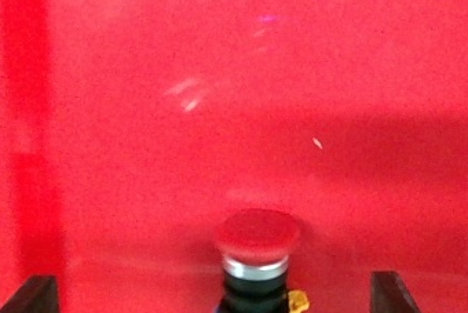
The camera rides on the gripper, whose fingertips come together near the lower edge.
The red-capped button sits 3 inches from the gripper's fingertips.
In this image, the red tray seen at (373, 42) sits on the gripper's right.
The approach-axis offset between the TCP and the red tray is 3 inches.
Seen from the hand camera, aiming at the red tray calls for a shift up.
